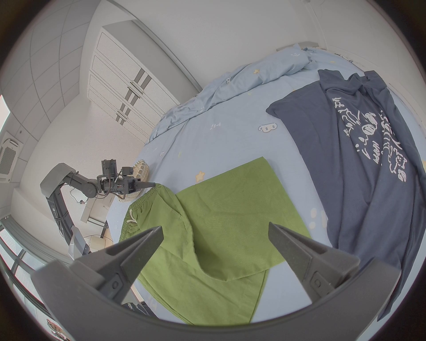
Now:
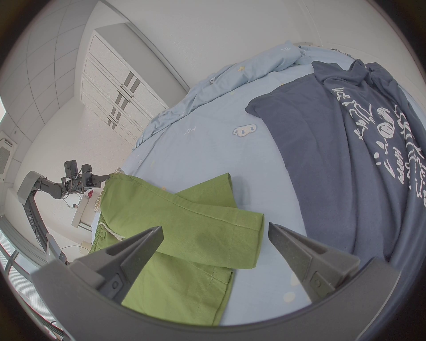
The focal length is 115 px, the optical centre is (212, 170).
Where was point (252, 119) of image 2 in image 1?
[272, 119]
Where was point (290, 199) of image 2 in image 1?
[304, 171]
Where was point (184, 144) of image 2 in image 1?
[213, 137]
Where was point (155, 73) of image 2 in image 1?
[165, 70]
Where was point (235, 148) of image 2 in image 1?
[262, 141]
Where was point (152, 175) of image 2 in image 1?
[183, 164]
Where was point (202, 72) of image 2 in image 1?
[211, 69]
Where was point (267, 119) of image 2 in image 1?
[285, 120]
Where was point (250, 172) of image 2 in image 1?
[276, 156]
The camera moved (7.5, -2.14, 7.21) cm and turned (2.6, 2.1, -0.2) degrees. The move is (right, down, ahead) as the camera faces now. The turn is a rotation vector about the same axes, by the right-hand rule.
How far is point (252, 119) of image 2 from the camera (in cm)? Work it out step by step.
Same point in image 1: (272, 119)
Lens distortion: too large to triangulate
Estimated depth ≈ 23.0 cm
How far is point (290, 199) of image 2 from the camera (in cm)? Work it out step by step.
Same point in image 1: (304, 171)
Lens distortion: too large to triangulate
Estimated depth ≈ 10.7 cm
